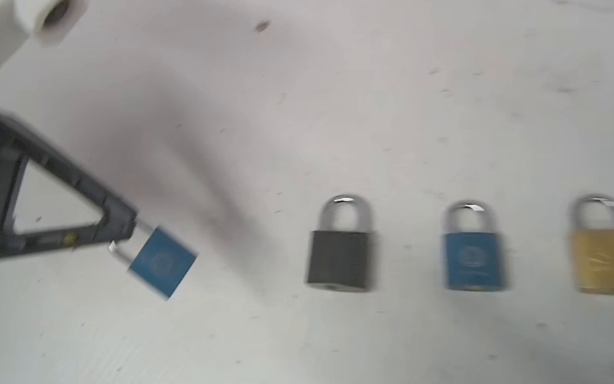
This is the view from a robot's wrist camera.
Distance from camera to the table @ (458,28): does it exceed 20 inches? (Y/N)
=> N
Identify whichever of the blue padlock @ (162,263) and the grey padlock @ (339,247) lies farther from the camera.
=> the grey padlock
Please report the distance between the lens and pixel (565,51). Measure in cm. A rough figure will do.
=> 25 centimetres
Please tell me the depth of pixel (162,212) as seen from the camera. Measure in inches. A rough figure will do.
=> 12 inches
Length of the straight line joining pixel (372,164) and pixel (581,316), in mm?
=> 115 millimetres
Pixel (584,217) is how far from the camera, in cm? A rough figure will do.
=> 22 centimetres
